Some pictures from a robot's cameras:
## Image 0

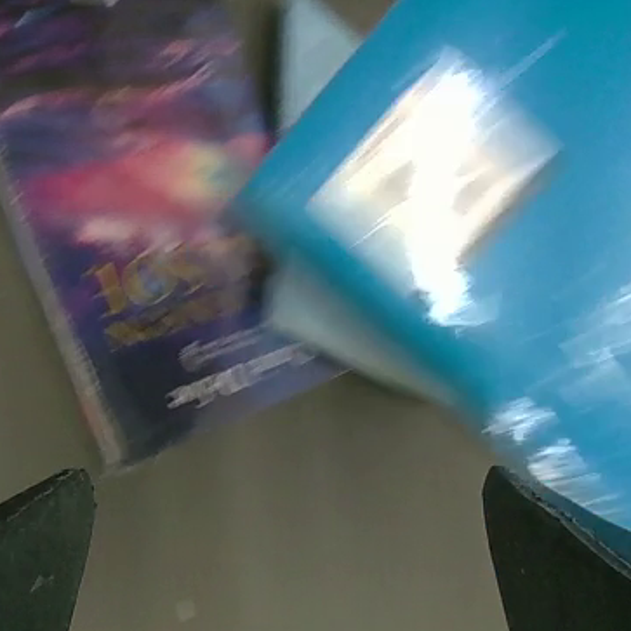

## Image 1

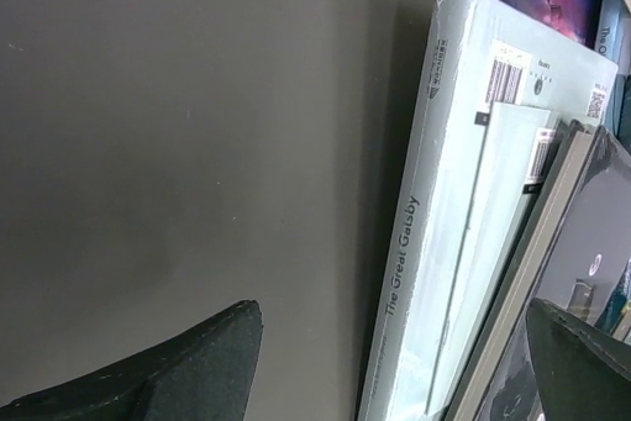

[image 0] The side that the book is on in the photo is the left.
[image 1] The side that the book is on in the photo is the right.
